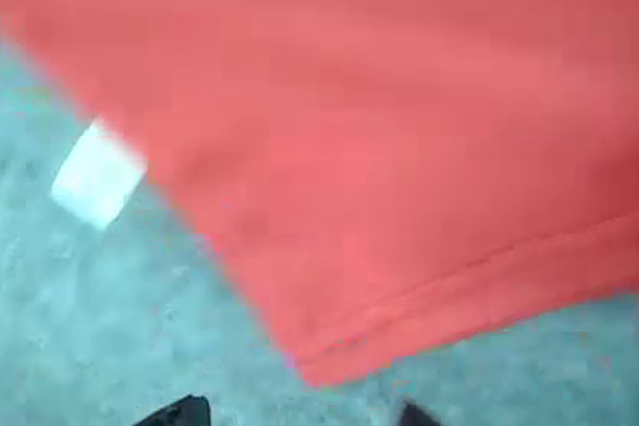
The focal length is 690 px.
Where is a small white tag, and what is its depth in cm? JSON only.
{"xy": [101, 173], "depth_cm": 17.0}
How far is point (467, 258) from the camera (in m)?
0.163
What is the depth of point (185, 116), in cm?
15.7
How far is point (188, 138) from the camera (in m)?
0.160
